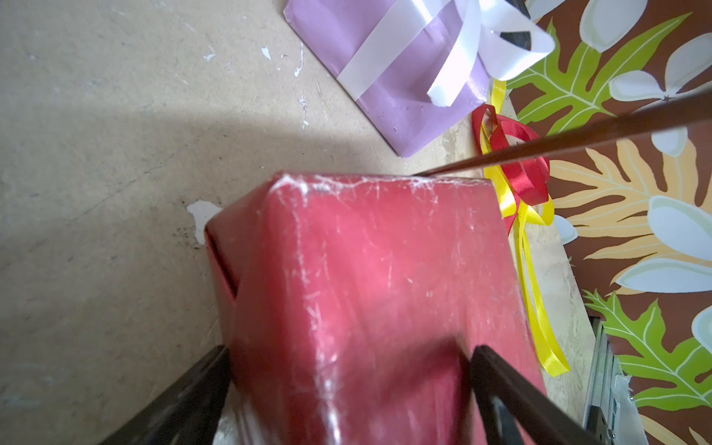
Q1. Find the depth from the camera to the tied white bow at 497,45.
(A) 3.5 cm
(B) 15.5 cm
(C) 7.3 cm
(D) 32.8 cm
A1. B

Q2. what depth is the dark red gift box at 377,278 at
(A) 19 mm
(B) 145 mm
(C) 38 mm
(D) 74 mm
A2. D

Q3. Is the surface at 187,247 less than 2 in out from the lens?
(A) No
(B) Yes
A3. A

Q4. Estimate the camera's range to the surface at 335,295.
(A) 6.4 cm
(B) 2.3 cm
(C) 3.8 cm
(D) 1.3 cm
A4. A

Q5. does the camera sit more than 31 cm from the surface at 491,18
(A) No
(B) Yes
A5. A

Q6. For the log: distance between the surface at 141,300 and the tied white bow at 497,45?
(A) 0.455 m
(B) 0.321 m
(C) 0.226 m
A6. C

